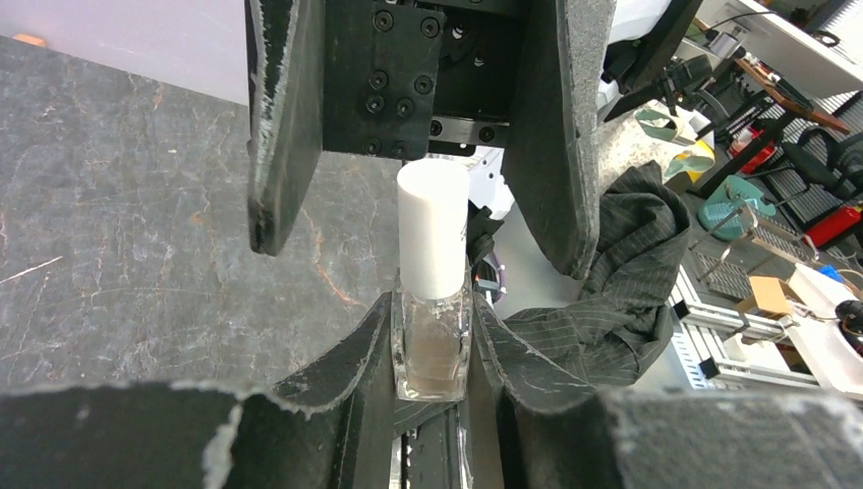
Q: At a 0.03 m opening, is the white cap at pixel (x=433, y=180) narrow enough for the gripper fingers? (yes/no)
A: yes
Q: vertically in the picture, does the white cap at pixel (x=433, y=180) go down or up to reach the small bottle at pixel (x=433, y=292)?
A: down
